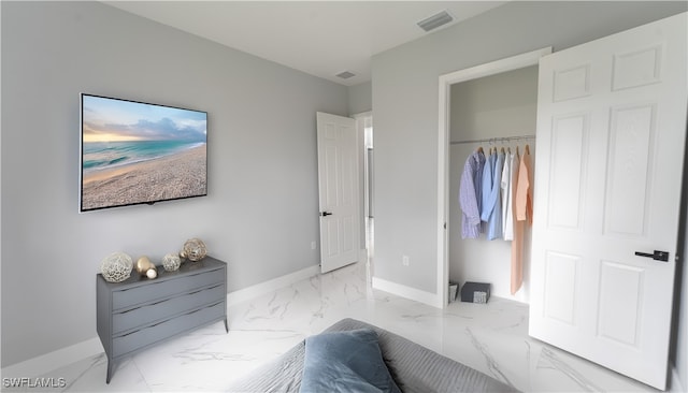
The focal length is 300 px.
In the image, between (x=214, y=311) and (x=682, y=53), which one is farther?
(x=214, y=311)

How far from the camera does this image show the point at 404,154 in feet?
10.4

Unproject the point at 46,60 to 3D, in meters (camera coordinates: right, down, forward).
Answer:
(-2.03, -0.93, 2.03)

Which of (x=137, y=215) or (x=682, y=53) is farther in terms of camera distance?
(x=137, y=215)

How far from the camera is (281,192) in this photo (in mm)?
3611

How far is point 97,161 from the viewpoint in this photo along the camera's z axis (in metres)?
2.15

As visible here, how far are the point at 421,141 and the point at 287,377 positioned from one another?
2.45m

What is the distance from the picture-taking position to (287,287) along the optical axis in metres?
3.63

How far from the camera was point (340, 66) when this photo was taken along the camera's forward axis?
3.59 m

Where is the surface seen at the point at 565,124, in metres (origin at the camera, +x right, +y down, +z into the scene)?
(1.55, -0.51, 2.08)

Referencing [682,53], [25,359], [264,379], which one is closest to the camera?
[264,379]

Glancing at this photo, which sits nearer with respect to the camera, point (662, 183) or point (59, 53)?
point (662, 183)

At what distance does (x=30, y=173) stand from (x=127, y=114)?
708 millimetres

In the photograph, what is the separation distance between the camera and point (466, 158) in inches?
132

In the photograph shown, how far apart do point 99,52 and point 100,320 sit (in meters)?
2.00

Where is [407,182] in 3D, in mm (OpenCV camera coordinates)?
(683, -155, 3178)

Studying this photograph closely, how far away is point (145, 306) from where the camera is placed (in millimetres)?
2107

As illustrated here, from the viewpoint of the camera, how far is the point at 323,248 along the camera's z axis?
158 inches

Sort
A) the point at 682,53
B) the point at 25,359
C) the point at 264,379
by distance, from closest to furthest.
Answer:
1. the point at 264,379
2. the point at 682,53
3. the point at 25,359

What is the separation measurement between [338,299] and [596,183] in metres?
2.48

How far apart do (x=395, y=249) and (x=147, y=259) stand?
2.35 metres

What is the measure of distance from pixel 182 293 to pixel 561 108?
3.11m

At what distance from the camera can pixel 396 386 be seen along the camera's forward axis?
120 centimetres
